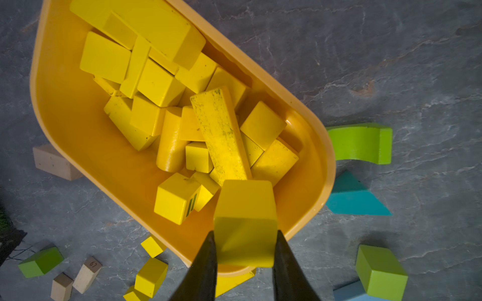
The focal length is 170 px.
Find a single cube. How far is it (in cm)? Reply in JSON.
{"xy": [245, 206], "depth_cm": 8.7}
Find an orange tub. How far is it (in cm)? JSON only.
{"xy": [65, 117], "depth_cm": 16.2}
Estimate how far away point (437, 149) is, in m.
0.15
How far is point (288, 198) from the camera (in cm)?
15.3
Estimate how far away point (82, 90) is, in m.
0.17
